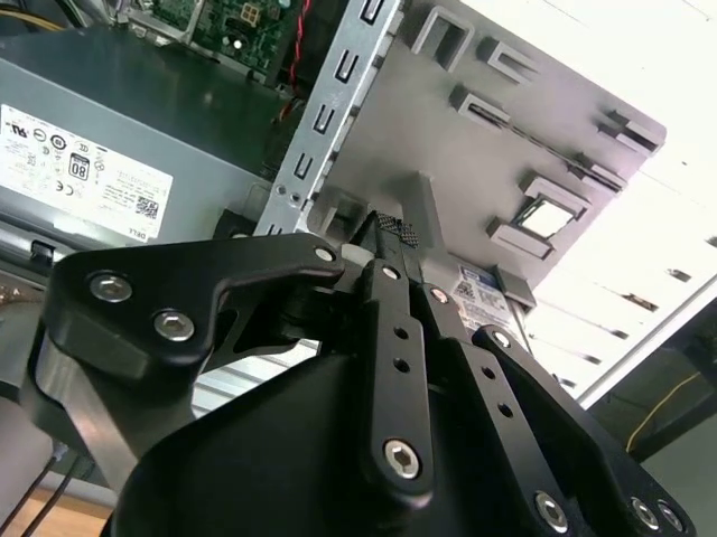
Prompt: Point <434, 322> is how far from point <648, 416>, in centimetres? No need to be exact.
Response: Around 199 centimetres.

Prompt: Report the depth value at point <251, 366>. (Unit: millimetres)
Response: 485 millimetres.

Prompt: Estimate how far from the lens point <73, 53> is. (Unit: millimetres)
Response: Its depth is about 219 millimetres.

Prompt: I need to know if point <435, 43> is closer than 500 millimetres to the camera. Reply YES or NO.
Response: YES

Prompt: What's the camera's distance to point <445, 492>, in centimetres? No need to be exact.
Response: Depth: 7 centimetres.

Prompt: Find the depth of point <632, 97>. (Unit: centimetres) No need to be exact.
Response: Approximately 33 centimetres.

